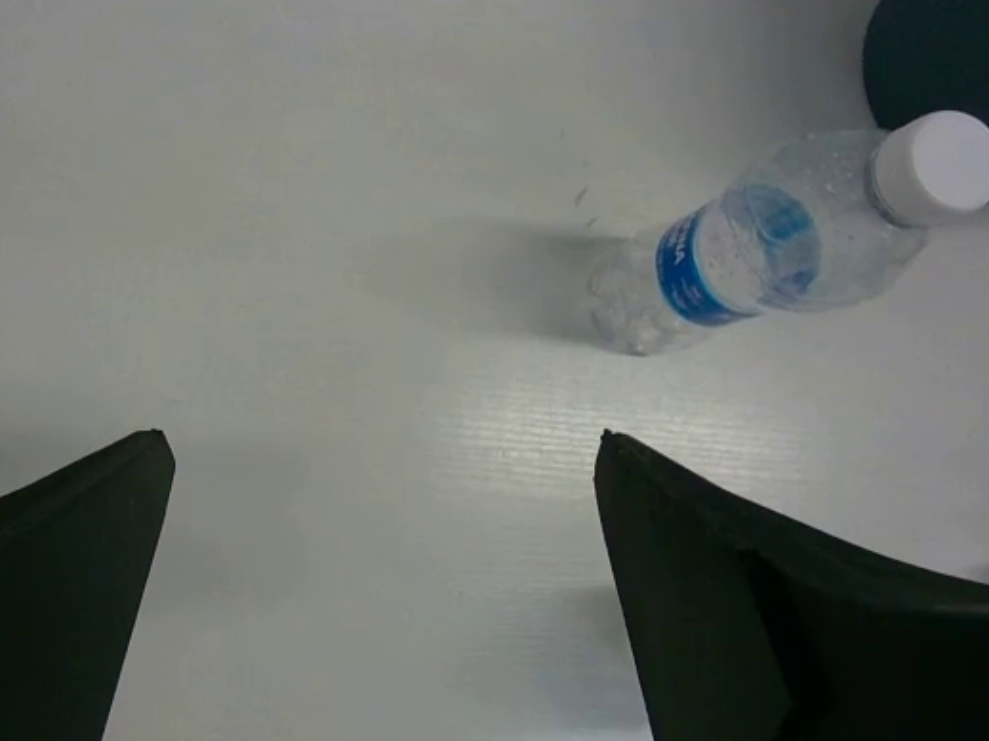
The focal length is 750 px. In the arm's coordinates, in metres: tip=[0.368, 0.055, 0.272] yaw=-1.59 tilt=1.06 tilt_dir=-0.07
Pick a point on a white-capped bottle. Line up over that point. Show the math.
White-capped bottle: pixel (784, 248)
Spot straight below the gripper: (352, 476)
Gap right in the picture ≈ 0.150 m
Gap up in the picture ≈ 0.076 m
Picture right, in the arm's axes = (cos(yaw), sin(yaw)) = (cos(-1.59), sin(-1.59)) = (-0.019, -1.000)
Picture up, in the arm's axes = (-sin(yaw), cos(yaw)) = (1.000, -0.019)
Move = gap right × picture right + gap up × picture up = 0.150 × (-0.019, -1.000) + 0.076 × (1.000, -0.019) = (0.073, -0.151) m
Goal = tip + move = (0.368, 0.055) + (0.073, -0.151) = (0.441, -0.096) m
Distance to move = √(0.073² + (-0.151)²) = 0.168 m
Already lined up (within 0.02 m)? 0.168 ≥ 0.02, so no
